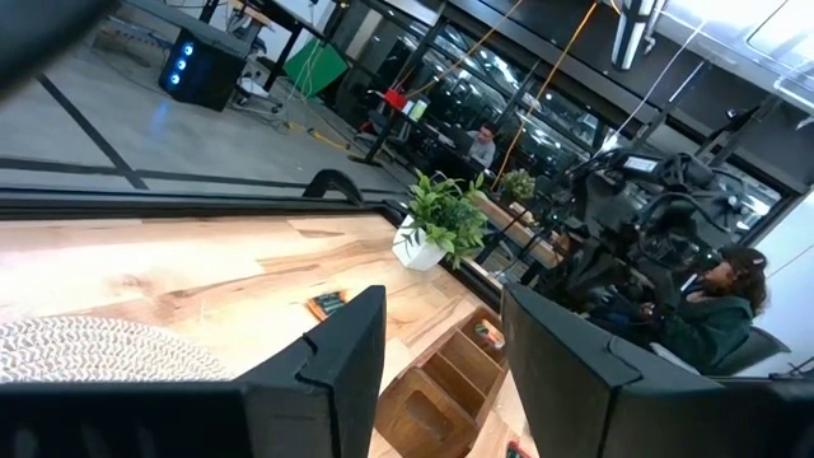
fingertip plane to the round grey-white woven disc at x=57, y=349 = 3.8 inches
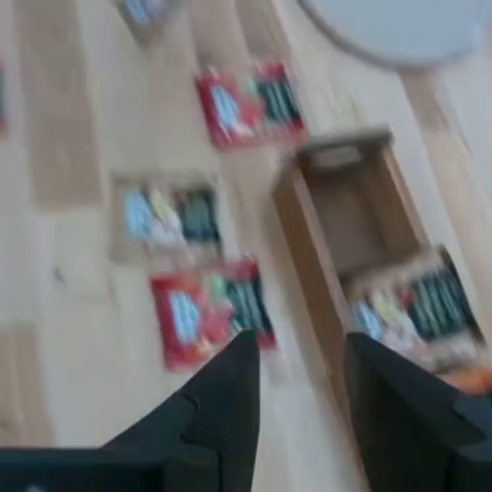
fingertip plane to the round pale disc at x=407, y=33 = 14.8 inches
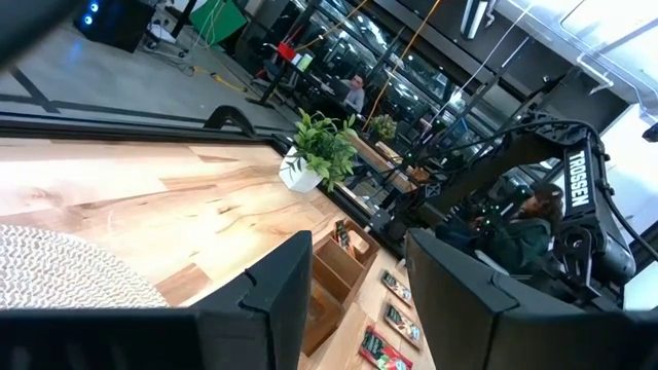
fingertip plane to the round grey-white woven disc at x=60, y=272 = 4.0 inches
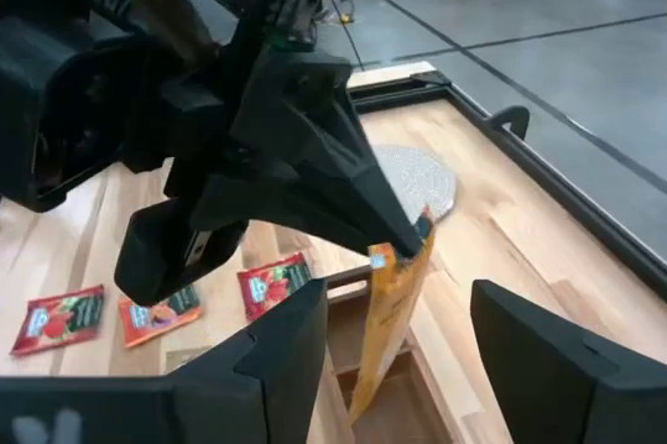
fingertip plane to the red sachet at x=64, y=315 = 10.0 inches
